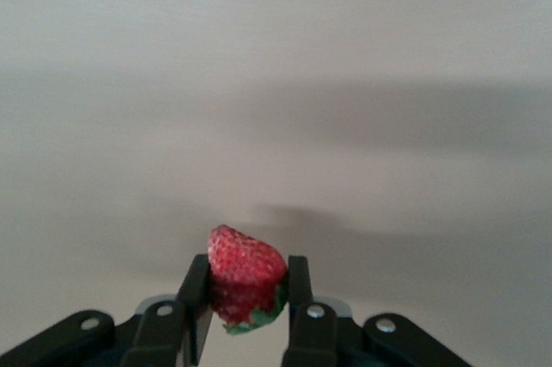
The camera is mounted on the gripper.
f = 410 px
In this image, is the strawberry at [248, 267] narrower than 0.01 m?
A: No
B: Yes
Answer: A
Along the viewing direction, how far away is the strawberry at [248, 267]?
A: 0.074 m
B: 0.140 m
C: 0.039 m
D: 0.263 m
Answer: B
